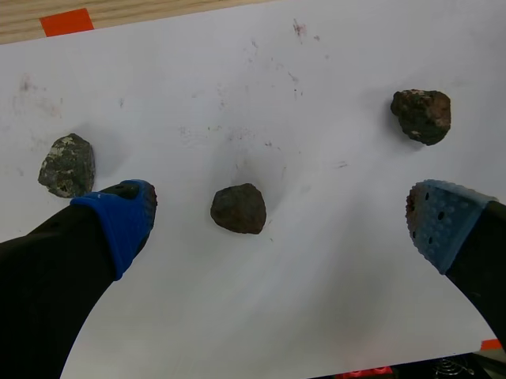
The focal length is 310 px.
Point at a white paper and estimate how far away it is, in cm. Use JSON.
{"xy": [195, 104], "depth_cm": 13.8}
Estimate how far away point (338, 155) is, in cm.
14.9
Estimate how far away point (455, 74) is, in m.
0.14
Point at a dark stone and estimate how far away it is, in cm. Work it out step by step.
Location: (238, 209)
Opposite edges: (212, 206), (265, 209)
Size in the image = √((265 - 212)² + (209 - 206)²) = 53 px
True size ≈ 2.4 cm
Depth = focal length · true size / size in the image = 310 · 2.4 / 53 = 14.0 cm
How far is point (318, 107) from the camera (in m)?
0.14
